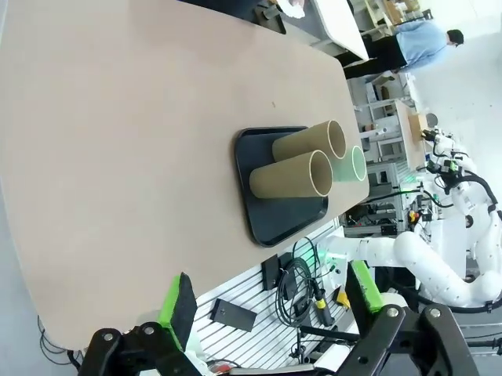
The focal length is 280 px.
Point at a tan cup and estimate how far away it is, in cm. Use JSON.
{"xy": [302, 175], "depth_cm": 49.6}
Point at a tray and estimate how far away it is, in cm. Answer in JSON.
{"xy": [274, 218], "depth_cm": 65.3}
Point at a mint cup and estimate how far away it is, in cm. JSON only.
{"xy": [349, 168], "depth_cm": 64.4}
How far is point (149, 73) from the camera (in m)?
0.452
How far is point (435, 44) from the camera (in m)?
2.144
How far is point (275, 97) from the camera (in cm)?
71.0
